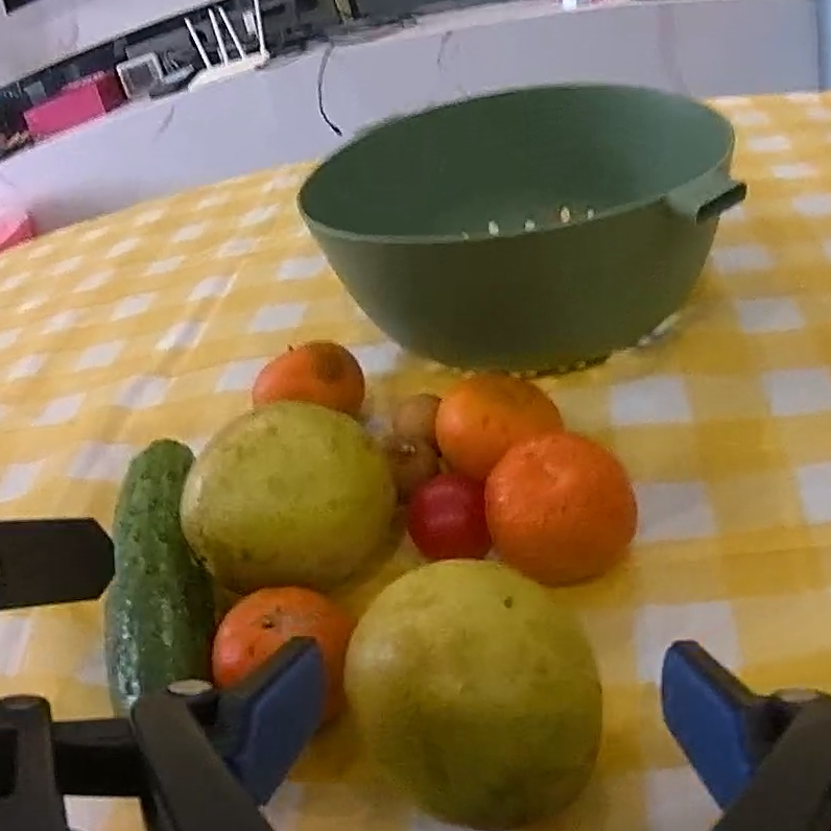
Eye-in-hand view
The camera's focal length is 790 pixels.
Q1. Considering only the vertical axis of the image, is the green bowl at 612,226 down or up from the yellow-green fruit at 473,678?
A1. up

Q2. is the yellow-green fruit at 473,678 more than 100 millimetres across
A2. no

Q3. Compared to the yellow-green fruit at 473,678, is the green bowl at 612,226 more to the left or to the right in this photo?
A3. right

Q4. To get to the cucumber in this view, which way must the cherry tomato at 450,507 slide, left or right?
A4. left

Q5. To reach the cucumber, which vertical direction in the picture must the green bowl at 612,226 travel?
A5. down

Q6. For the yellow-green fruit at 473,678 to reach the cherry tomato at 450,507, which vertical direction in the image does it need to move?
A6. up

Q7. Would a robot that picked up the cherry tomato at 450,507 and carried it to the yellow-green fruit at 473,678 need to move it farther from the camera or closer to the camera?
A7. closer

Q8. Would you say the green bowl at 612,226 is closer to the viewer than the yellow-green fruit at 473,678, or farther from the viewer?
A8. farther

